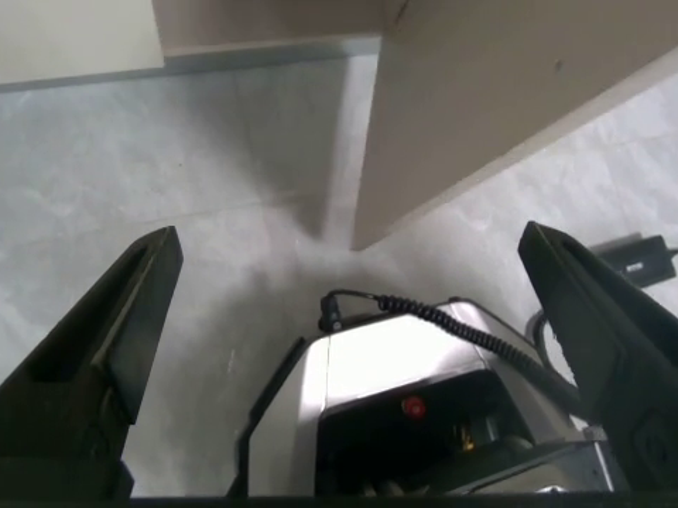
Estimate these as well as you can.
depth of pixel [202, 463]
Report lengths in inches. 29.3
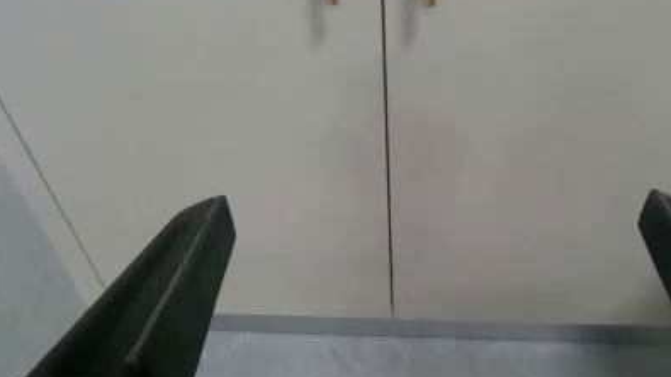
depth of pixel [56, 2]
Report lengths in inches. 18.4
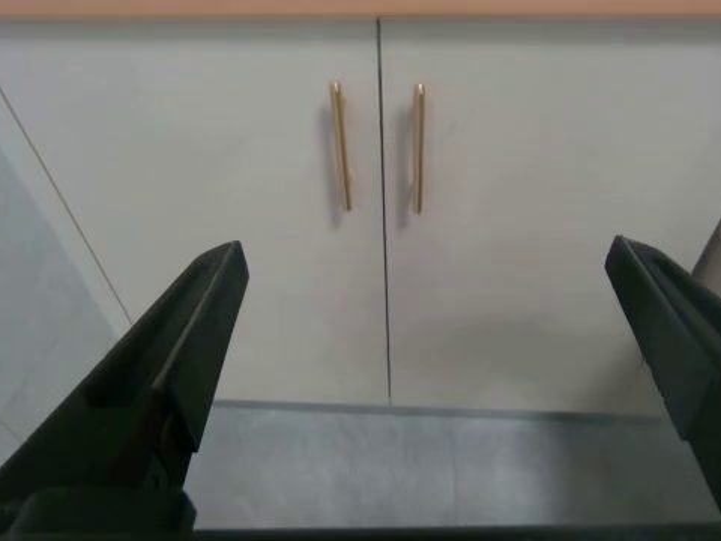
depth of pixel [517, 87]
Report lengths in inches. 16.1
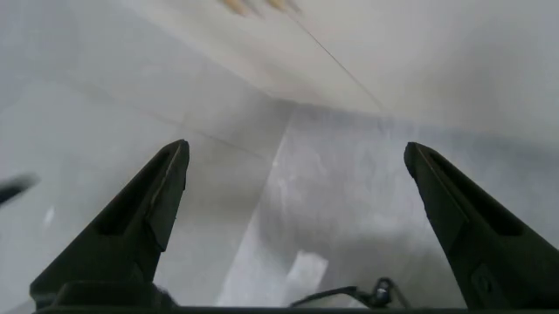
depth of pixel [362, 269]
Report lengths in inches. 28.8
